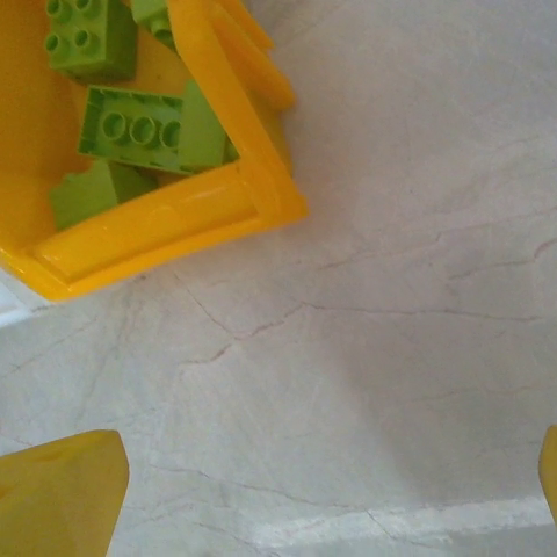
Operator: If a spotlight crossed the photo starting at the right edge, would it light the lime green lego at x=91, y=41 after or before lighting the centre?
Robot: after
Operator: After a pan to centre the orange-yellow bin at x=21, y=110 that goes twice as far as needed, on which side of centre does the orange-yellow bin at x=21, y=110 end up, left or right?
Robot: right
